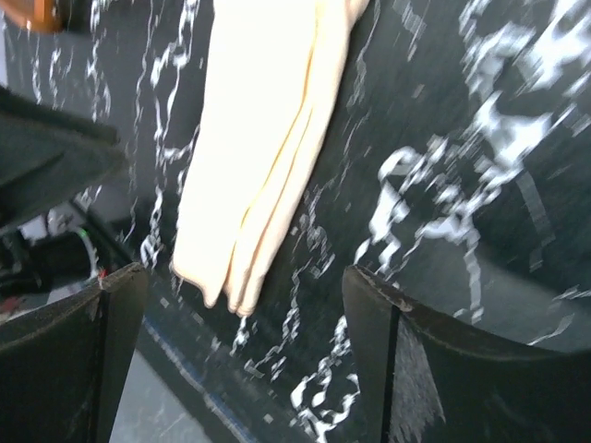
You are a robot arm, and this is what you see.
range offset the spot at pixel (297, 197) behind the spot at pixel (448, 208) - 4.5 centimetres
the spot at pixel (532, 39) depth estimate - 16.2 centimetres
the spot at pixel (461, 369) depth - 6.4 centimetres
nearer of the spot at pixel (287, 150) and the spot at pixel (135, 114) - The spot at pixel (287, 150)
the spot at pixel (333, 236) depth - 24.2 centimetres
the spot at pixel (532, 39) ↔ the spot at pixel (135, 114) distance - 30.0 centimetres
